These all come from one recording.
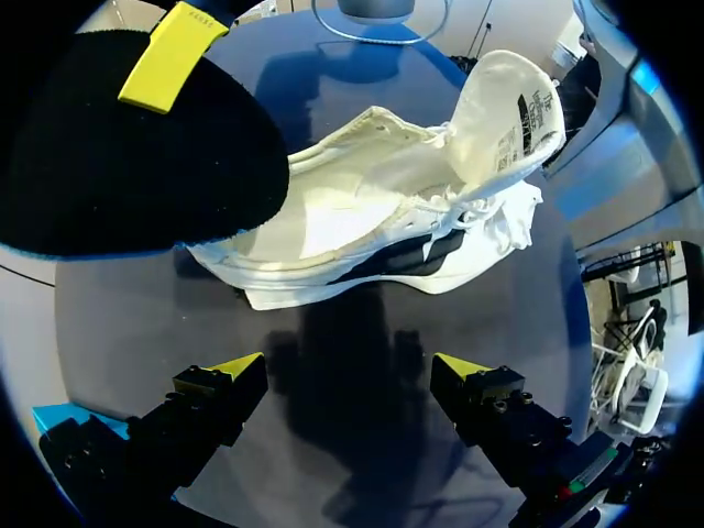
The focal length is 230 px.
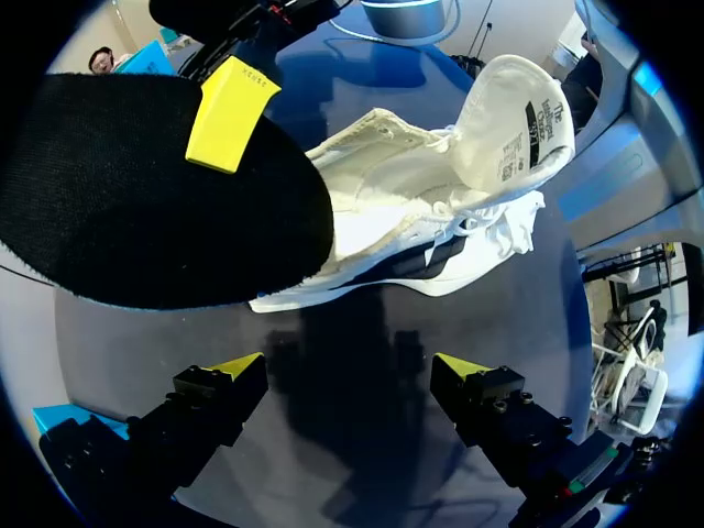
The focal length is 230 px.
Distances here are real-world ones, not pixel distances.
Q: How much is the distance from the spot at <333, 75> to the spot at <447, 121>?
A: approximately 7.3 inches
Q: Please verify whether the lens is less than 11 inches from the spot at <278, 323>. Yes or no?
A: yes
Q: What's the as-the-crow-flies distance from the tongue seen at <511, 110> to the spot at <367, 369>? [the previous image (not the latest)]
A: approximately 8.0 inches
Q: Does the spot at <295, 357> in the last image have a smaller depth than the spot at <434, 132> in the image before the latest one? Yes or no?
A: no
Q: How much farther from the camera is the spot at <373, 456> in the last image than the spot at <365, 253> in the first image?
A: 1.9 inches
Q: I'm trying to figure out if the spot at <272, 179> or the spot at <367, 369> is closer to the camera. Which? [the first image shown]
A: the spot at <272, 179>
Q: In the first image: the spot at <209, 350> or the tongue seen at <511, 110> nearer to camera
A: the tongue seen at <511, 110>
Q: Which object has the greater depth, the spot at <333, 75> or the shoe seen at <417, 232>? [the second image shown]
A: the spot at <333, 75>
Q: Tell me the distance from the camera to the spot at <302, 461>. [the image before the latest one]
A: approximately 6.2 inches
